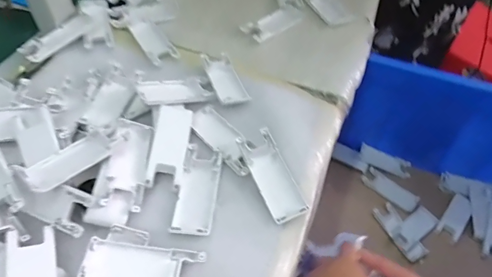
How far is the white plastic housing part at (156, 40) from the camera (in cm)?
55.7
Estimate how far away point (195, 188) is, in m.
0.399
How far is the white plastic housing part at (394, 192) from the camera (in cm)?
75.7
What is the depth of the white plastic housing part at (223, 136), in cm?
45.3
